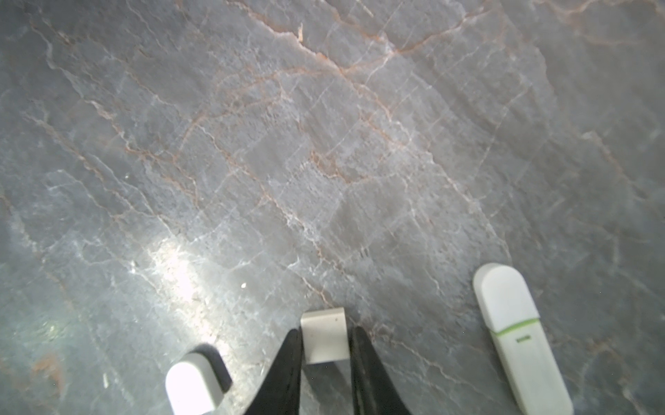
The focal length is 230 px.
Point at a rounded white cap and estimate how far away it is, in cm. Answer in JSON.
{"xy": [499, 284], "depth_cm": 8.8}
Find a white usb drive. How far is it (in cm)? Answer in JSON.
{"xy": [509, 310], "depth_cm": 8.7}
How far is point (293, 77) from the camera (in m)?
0.10
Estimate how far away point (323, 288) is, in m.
0.10
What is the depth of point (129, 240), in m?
0.10
